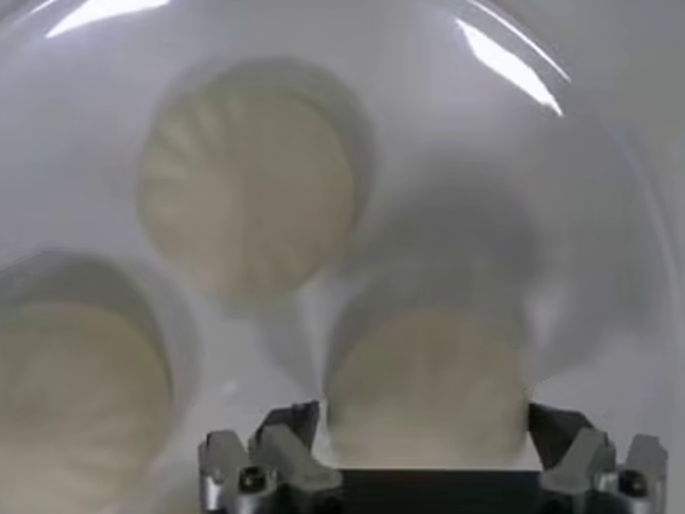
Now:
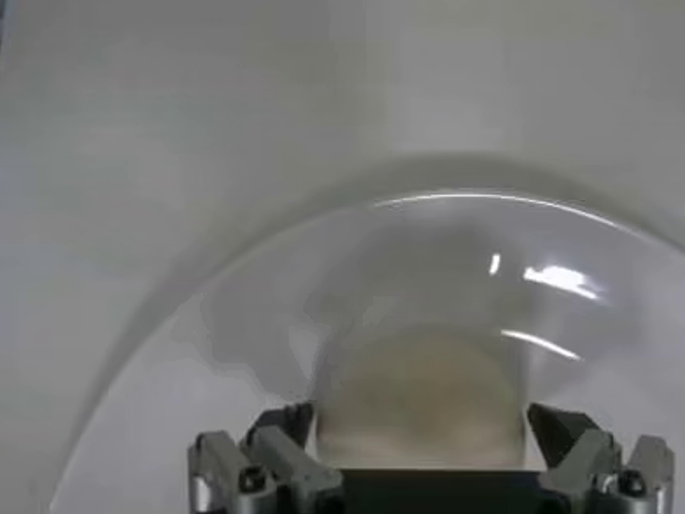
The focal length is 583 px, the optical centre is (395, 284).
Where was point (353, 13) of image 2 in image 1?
out of view
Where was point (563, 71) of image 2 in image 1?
out of view
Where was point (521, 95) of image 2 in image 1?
out of view
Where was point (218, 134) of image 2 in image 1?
out of view
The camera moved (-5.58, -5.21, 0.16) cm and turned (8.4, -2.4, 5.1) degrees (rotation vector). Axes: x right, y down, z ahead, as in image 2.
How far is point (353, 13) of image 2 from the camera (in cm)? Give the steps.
In image 1: out of view, so can't triangulate
Depth by eye ≈ 26.1 cm
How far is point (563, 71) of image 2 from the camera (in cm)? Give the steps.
In image 1: out of view, so can't triangulate
Depth by eye ≈ 26.1 cm
